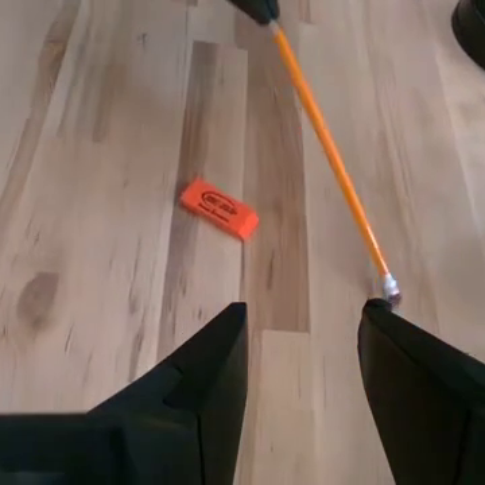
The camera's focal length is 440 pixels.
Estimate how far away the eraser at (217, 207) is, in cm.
27.6
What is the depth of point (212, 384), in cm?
6.5
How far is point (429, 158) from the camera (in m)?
0.34
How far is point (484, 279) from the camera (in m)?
0.30
